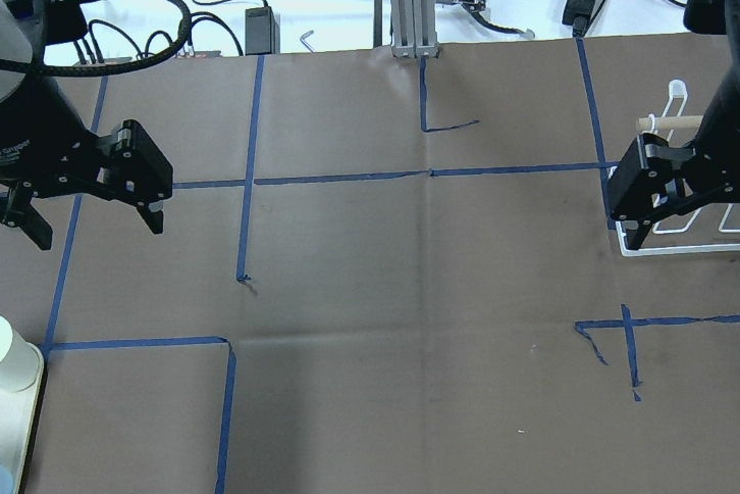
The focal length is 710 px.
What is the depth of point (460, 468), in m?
0.81
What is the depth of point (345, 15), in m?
1.22
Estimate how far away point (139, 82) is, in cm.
108.6
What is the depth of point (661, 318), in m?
0.87
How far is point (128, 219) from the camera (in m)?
0.98
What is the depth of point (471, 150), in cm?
99.5
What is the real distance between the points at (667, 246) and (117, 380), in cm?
71.2
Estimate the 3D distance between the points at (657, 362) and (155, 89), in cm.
83.1
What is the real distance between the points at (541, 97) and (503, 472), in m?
0.55
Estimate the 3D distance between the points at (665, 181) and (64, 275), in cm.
79.2
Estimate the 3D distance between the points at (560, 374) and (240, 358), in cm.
39.2
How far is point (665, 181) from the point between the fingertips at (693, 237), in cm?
7.5
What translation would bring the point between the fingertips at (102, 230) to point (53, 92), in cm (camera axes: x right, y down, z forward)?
2.8, -6.5, -13.5
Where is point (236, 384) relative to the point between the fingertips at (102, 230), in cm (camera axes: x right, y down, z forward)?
4.0, 14.3, 28.6
